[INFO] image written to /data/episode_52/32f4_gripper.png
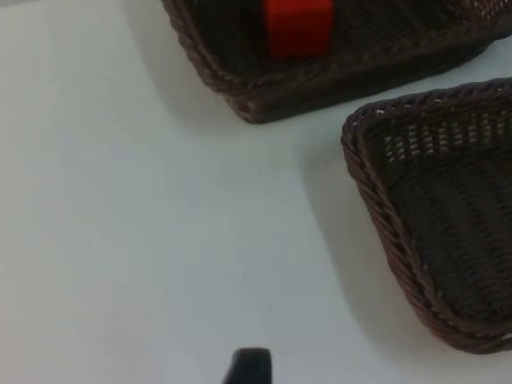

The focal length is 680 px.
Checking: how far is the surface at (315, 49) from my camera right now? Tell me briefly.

56.8 cm.

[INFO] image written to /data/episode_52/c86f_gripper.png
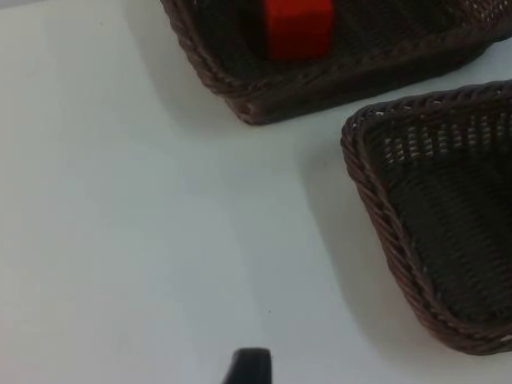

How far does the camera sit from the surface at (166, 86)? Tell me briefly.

58.0 cm or so.

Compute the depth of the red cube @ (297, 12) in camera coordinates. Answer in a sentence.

The depth is 53.5 cm.

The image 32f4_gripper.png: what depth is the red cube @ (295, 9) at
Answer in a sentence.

It's roughly 53.4 cm from the lens.

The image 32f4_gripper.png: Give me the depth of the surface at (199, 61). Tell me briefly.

Close to 49.4 cm.

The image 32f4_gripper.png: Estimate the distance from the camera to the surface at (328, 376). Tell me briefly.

Somewhere near 43.5 cm.

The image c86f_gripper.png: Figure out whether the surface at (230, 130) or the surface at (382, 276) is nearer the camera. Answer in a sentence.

The surface at (382, 276) is closer.

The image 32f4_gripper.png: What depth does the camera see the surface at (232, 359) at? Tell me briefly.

Estimated at 43.6 cm.

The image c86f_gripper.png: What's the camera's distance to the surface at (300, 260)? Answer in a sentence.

It's 48.7 cm away.

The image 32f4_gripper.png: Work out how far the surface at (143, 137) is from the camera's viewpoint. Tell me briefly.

Approximately 54.5 cm.

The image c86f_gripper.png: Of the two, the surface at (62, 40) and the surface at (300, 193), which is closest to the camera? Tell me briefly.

The surface at (300, 193), it seems.

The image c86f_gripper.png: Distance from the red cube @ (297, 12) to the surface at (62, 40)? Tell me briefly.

Best guess: 21.4 cm.

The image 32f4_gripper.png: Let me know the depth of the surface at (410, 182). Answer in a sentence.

It's roughly 50.9 cm from the lens.

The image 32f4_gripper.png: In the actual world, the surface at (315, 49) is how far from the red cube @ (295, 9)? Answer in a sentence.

It's about 4.6 cm.

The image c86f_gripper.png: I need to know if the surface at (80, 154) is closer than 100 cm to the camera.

Yes.

